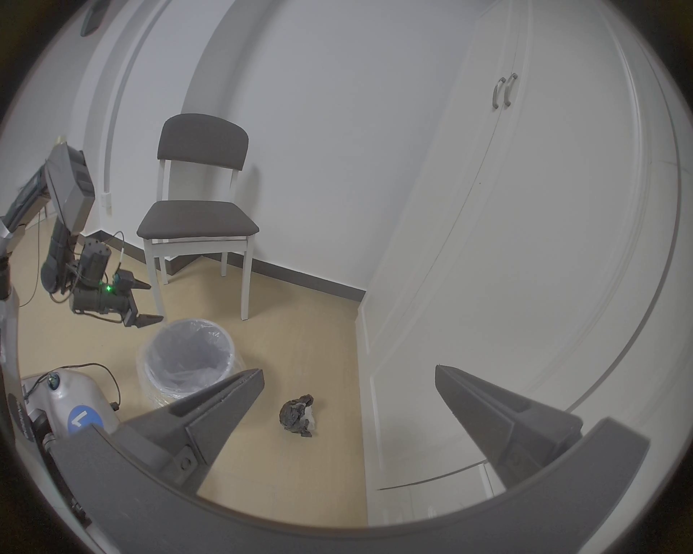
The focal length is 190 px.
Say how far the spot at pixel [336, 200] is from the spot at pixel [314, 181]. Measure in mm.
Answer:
151
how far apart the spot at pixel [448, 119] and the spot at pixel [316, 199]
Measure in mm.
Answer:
705
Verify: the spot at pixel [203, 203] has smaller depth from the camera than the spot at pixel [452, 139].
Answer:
no
